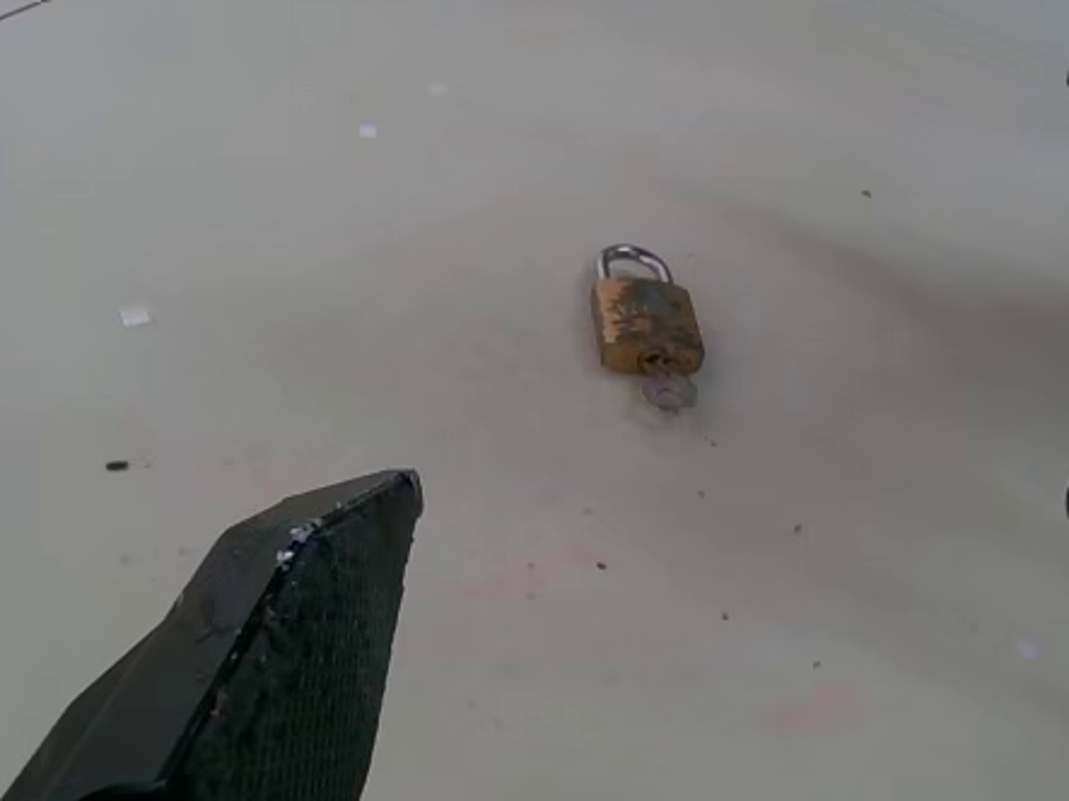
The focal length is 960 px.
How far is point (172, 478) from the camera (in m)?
0.168
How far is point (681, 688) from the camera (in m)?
0.165
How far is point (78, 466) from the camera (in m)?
0.165
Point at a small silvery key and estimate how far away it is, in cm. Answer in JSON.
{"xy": [669, 387], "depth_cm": 21.8}
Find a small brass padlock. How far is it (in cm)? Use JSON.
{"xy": [647, 319], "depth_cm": 21.9}
